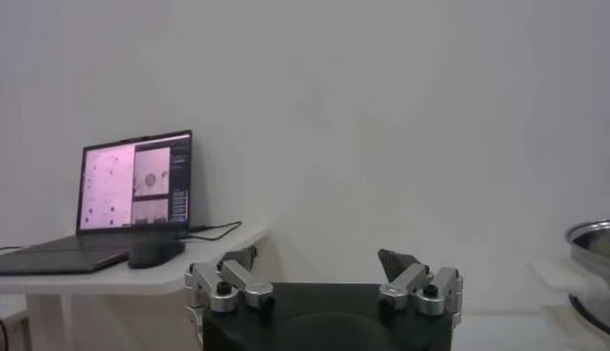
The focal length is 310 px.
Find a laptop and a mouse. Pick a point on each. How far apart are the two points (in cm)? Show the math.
Laptop: at (134, 194), depth ~ 80.4 cm
Mouse: at (155, 251), depth ~ 51.4 cm
Offset in the image plane ~ 20.9 cm
Depth offset = 80.4 - 51.4 = 29.0 cm
Distance = sqrt(offset in the image plane**2 + depth offset**2) = sqrt(20.9**2 + 29.0**2) = 35.7 cm
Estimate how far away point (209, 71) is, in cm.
78.5
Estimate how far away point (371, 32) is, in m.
0.67
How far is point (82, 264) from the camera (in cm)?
51.6
